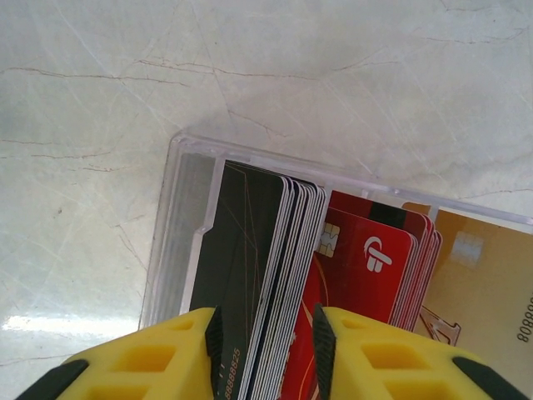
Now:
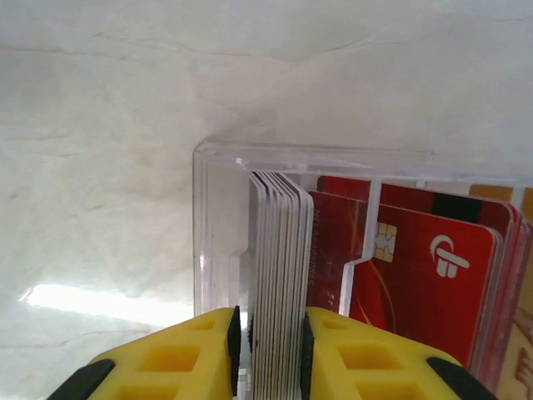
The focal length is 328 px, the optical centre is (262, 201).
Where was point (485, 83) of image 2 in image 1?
[462, 92]
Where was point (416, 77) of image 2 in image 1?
[409, 89]
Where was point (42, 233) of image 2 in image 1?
[87, 245]
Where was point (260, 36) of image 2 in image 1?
[281, 58]
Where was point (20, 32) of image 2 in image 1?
[68, 60]
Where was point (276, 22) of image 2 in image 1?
[294, 47]
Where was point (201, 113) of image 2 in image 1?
[232, 127]
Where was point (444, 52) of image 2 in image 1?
[429, 68]
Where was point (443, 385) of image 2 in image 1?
on the gripper
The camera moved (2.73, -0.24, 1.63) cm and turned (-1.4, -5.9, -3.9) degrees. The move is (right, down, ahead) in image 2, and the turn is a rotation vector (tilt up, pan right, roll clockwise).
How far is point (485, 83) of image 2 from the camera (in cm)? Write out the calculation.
Same point in image 1: (462, 92)
Lens distortion: small
Corrected for the turn = (462, 92) rotated by (1.4, 5.9, 3.9) degrees = (522, 91)
Disparity in x = 522 − 485 = 37 px
Pixels from centre = 522 − 262 = 260 px
Depth = (focal length × move right − pixels from centre × move ahead) ÷ disparity = (328 × 2.73 − 260 × 1.63) ÷ 37 = (895.44 − 423.8) ÷ 37 = 471.64 ÷ 37 = 12.7 cm
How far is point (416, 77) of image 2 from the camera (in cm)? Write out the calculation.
Same point in image 1: (409, 89)
Lens distortion: small
Corrected for the turn = (409, 89) rotated by (1.4, 5.9, 3.9) degrees = (461, 86)
Disparity in x = 461 − 416 = 45 px
Pixels from centre = 461 − 262 = 199 px
Depth = (focal length × move right − pixels from centre × move ahead) ÷ disparity = (328 × 2.73 − 199 × 1.63) ÷ 45 = (895.44 − 324.37) ÷ 45 = 571.07 ÷ 45 = 12.7 cm
